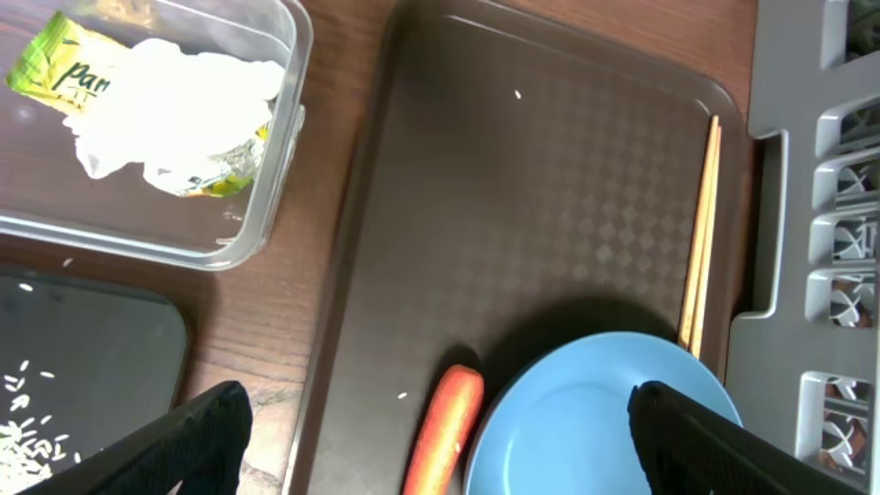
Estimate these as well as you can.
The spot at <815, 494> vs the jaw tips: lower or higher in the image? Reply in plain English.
The spot at <815, 494> is lower in the image.
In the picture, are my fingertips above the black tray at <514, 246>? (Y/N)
N.
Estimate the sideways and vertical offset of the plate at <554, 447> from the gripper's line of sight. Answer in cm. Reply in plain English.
7.9 cm to the right and 19.0 cm down to line up with the plate.
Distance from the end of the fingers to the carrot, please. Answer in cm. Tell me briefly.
I'd put it at 18.9 cm.
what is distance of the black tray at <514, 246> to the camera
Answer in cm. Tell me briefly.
It's roughly 32.0 cm from the lens.
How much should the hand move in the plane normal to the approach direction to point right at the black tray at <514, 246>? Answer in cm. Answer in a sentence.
Move the gripper 5.1 cm to the right and 6.7 cm down.
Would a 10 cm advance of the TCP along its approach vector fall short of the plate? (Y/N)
Y
